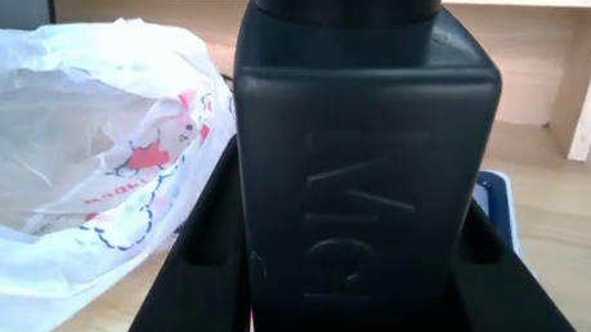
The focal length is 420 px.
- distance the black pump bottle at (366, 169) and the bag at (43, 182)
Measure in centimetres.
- 41.4 centimetres.
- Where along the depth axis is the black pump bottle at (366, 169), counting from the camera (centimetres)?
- 6.1 centimetres.
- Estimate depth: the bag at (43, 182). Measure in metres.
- 0.393 metres.
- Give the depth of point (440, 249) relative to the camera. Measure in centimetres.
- 7.0 centimetres.
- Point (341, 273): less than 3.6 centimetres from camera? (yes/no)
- No.
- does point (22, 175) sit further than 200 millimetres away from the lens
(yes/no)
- Yes.
